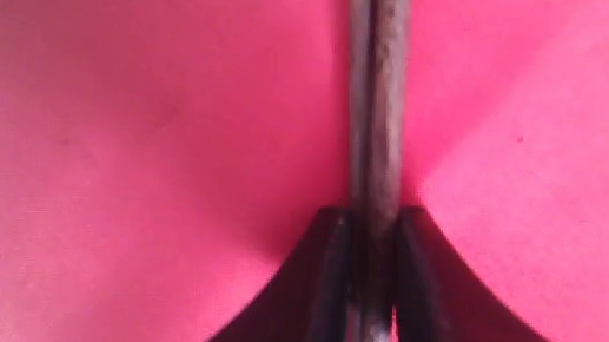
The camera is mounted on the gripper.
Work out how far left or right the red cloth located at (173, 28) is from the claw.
left: 3.8 centimetres
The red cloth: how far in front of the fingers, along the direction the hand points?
roughly 0.9 centimetres
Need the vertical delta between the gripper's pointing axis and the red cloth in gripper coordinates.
up: 4.3 centimetres
